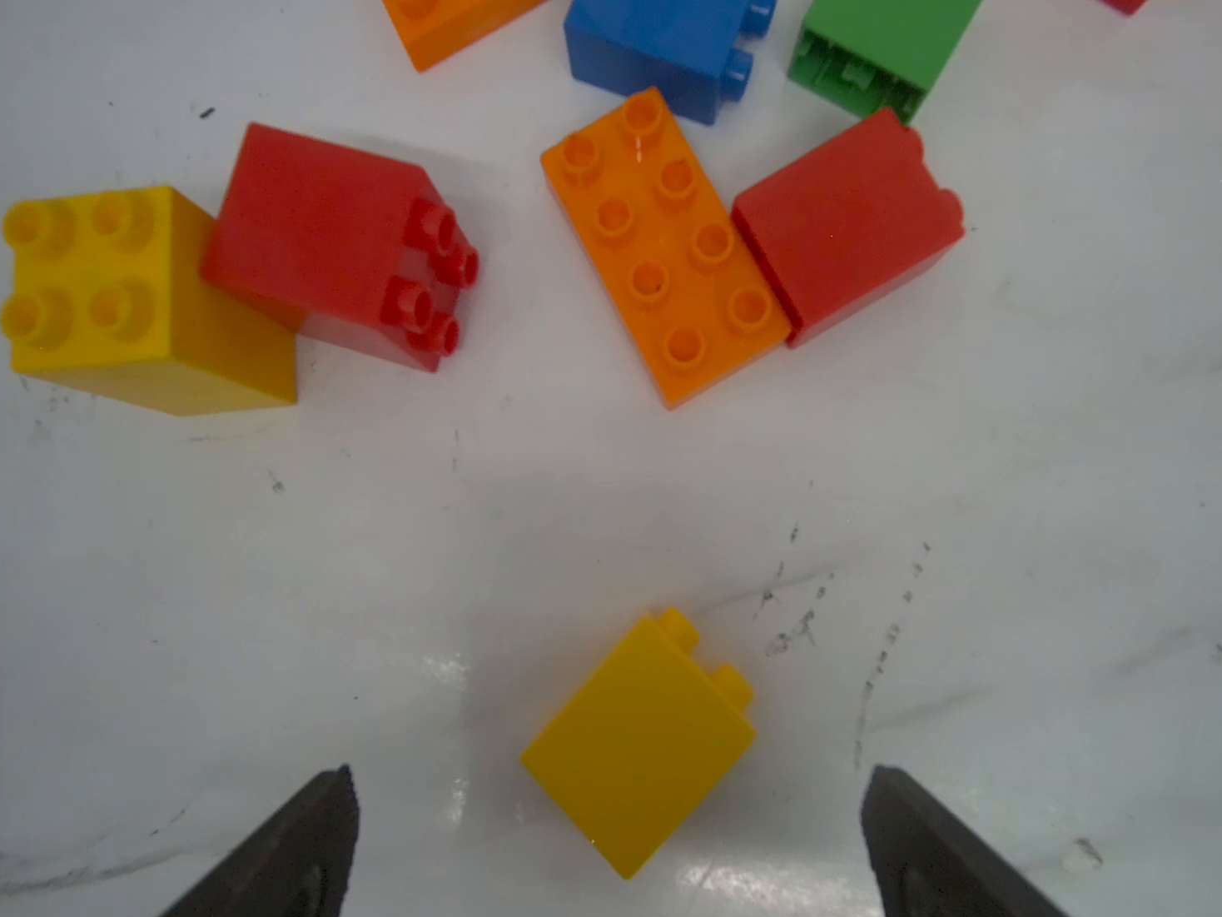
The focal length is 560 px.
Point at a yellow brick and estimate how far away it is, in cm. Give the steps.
Position in the image: (116, 324)
Edge pixels: (147, 188), (147, 407)
Size in the image = 407 - 188 = 219 px
Physical size ≈ 4.3 cm
Distance = focal length × physical size / size in the image = 560 × 4.3 / 219 = 11.0 cm
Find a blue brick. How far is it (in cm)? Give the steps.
Position in the image: (638, 43)
Edge pixels: (570, 62), (752, 62)
Size in the image = 752 - 570 = 182 px
Physical size ≈ 4.3 cm
Distance = focal length × physical size / size in the image = 560 × 4.3 / 182 = 13.2 cm
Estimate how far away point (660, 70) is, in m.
0.13
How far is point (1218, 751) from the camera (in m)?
0.12
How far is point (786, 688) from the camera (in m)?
0.13
